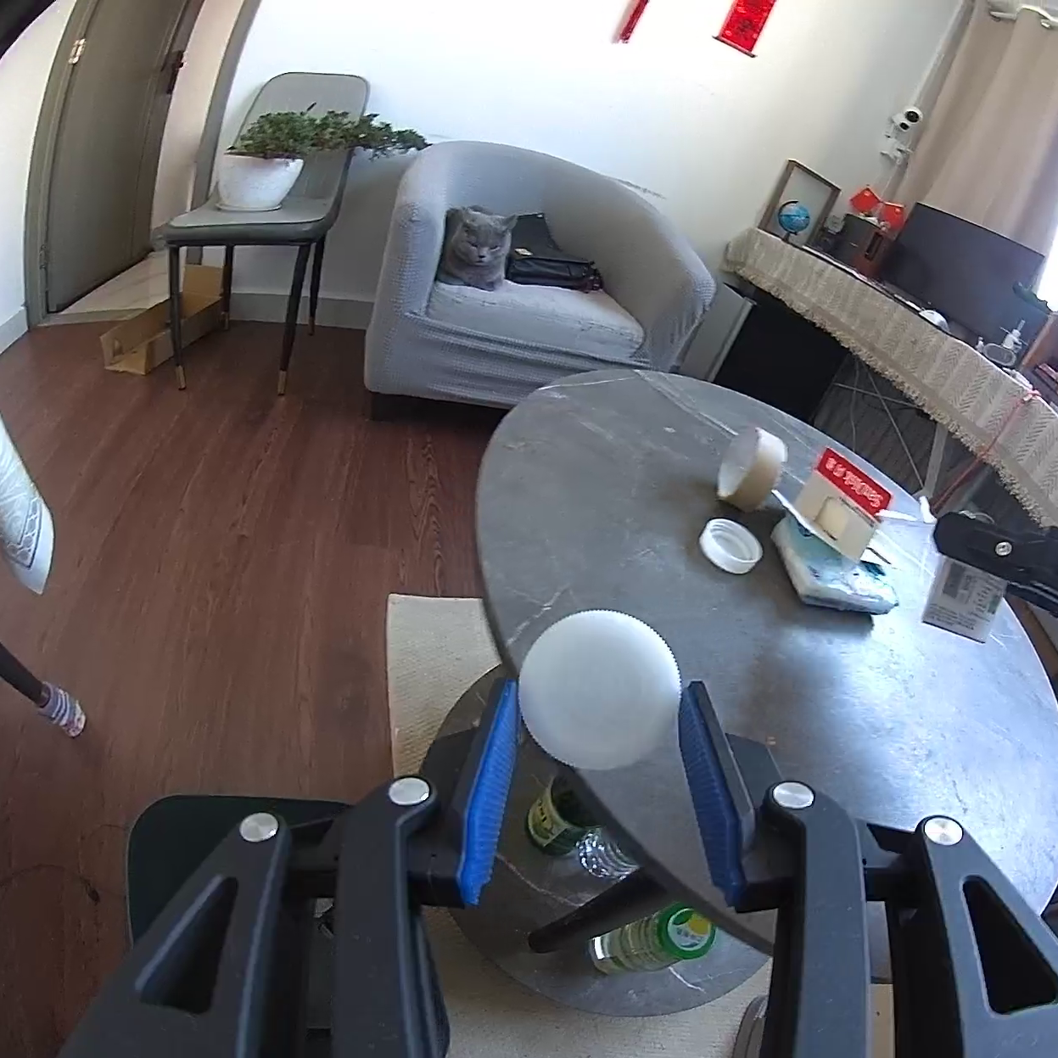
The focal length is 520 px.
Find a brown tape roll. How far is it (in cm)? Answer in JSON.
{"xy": [752, 469], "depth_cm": 27.1}
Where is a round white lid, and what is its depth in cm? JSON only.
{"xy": [599, 690], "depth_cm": 11.6}
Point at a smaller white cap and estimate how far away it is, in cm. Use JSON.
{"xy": [730, 545], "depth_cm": 26.6}
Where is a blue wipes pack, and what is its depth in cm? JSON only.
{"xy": [836, 584], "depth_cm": 25.5}
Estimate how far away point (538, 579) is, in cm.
20.6
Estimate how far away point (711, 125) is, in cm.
117.6
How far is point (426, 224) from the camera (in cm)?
75.4
